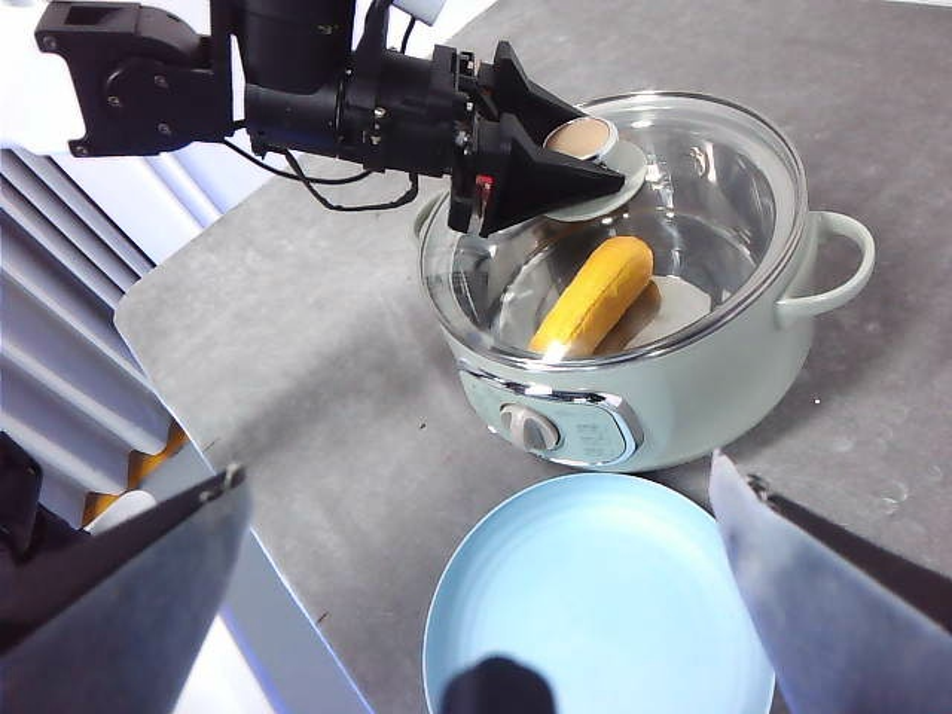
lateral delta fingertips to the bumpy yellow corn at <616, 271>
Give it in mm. 89 mm right.
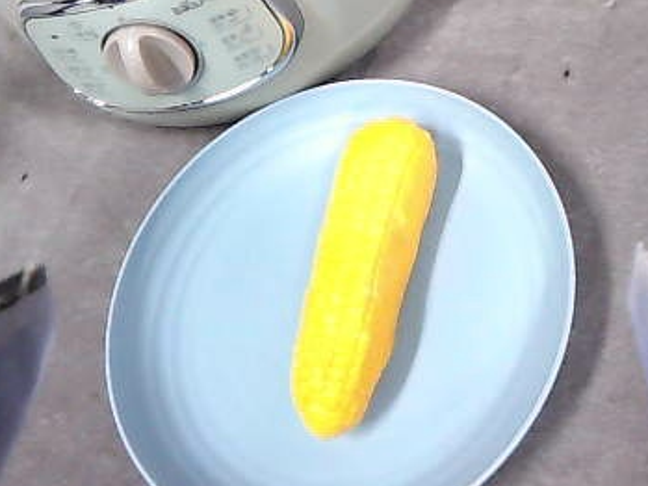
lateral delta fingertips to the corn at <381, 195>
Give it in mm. 14 mm right.
